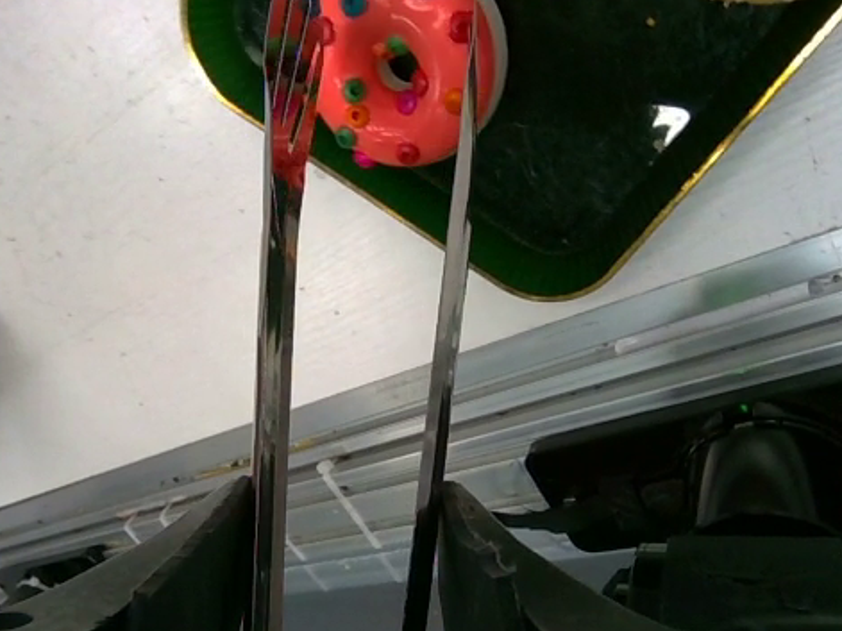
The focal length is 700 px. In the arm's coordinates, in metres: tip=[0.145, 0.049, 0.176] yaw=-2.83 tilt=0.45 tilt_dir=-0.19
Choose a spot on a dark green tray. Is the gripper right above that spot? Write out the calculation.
Dark green tray: at (574, 176)
Spot straight below the gripper: (529, 216)
Gap right in the image ≈ 0.014 m
Gap up in the image ≈ 0.018 m
Image right, in the arm's axes = (cos(yaw), sin(yaw)) = (cos(-2.83), sin(-2.83)) = (-0.952, -0.307)
Image up, in the arm's axes = (-sin(yaw), cos(yaw)) = (0.307, -0.952)
Move = gap right * image right + gap up * image up = 0.014 * (-0.952, -0.307) + 0.018 * (0.307, -0.952) = (-0.008, -0.021) m
New position = tip + move = (0.145, 0.049) + (-0.008, -0.021) = (0.137, 0.028) m
Length of the move = sqrt((-0.008)^2 + (-0.021)^2) = 0.022 m
Lined up (within 0.02 m)? 0.022 >= 0.02, so no
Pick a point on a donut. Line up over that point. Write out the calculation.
Donut: at (395, 34)
Spot straight below the gripper: (529, 216)
Gap right in the image ≈ -0.043 m
Gap up in the image ≈ 0.064 m
Image right, in the arm's axes = (cos(yaw), sin(yaw)) = (cos(-2.83), sin(-2.83)) = (-0.952, -0.307)
Image up, in the arm's axes = (-sin(yaw), cos(yaw)) = (0.307, -0.952)
Move = gap right * image right + gap up * image up = -0.043 * (-0.952, -0.307) + 0.064 * (0.307, -0.952) = (0.061, -0.048) m
New position = tip + move = (0.145, 0.049) + (0.061, -0.048) = (0.206, 0.001) m
Length of the move = sqrt(0.061^2 + (-0.048)^2) = 0.078 m
Lined up before moving (within 0.02 m)? 0.078 >= 0.02, so no
